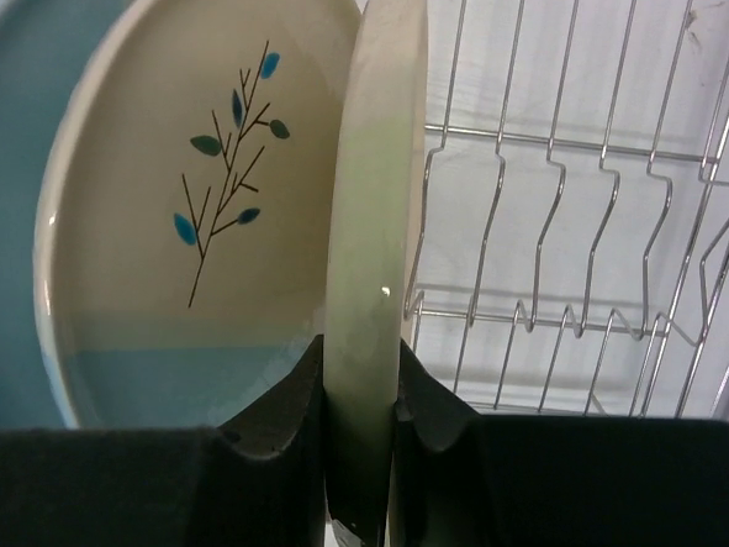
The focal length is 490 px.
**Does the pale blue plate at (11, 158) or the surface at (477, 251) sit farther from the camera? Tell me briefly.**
The surface at (477, 251) is further.

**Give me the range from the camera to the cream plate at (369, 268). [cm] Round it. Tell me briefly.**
It's roughly 9 cm from the lens.

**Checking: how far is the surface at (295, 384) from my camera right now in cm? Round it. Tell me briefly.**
It's 10 cm away.

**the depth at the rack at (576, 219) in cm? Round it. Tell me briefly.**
Close to 31 cm.

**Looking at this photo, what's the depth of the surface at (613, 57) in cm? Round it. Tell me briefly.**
The camera is 28 cm from the surface at (613, 57).

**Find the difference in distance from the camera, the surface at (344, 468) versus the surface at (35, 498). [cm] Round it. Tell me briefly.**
Around 6 cm, I think.

